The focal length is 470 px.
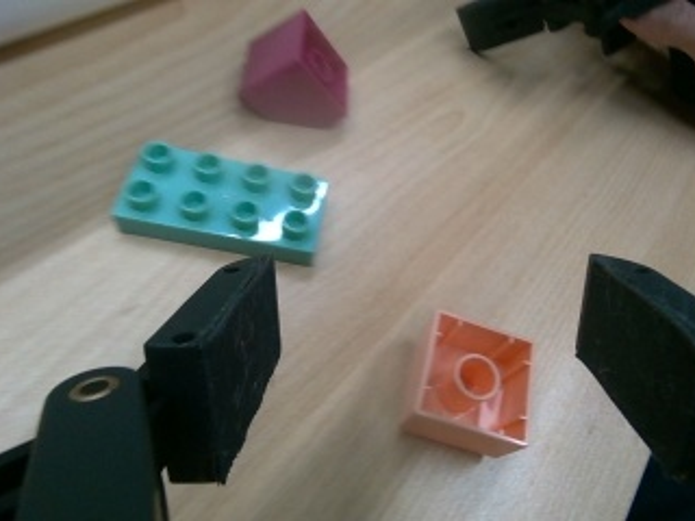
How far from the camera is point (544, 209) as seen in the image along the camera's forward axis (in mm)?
195

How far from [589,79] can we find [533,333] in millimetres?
170

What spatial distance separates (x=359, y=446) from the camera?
13.5cm

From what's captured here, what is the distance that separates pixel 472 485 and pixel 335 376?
51 millimetres

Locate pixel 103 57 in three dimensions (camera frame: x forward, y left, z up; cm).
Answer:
(19.5, 9.7, 8.1)

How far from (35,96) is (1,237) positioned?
0.199 feet

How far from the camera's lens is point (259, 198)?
0.530ft

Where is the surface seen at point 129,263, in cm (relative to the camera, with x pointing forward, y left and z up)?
(15.3, 6.8, -0.1)

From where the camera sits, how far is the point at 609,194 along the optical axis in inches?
8.11

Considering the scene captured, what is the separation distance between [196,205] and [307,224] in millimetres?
36

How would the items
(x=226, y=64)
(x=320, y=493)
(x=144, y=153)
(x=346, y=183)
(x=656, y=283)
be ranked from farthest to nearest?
(x=226, y=64) → (x=346, y=183) → (x=144, y=153) → (x=320, y=493) → (x=656, y=283)

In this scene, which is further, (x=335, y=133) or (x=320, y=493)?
(x=335, y=133)

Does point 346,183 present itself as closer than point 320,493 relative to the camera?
No

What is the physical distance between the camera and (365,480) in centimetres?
13.1

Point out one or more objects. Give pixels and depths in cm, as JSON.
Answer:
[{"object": "teal flat brick", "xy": [220, 202], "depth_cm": 15.8}, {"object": "orange brick", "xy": [472, 383], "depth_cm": 13.3}, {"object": "bench", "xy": [487, 185], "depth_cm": 19.6}, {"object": "magenta sloped brick", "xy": [296, 72], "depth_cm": 17.3}]

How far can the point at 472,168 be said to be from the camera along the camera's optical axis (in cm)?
20.0

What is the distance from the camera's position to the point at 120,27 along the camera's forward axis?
0.676 feet

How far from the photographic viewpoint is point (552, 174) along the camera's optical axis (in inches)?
8.12
